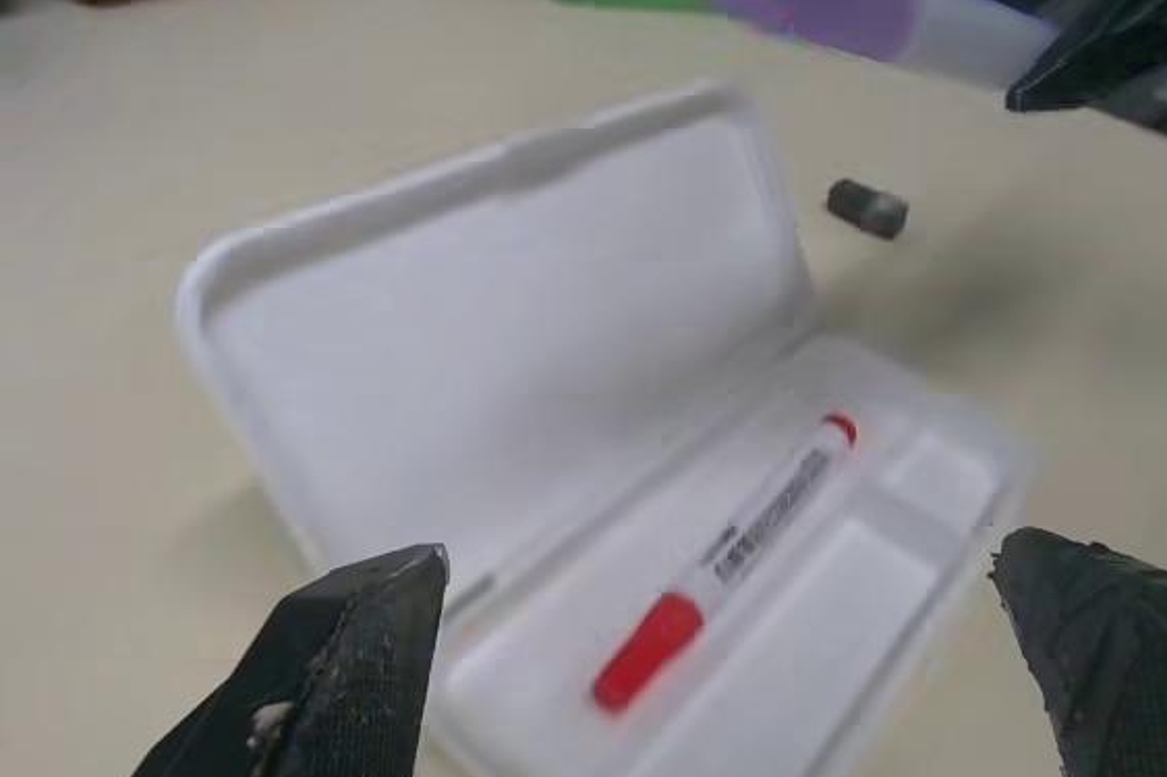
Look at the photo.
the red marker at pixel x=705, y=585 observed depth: 20.6 centimetres
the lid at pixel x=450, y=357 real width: 9.2 centimetres
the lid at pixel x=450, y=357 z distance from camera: 19.0 centimetres
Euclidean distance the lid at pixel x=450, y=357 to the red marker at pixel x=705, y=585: 8.3 centimetres
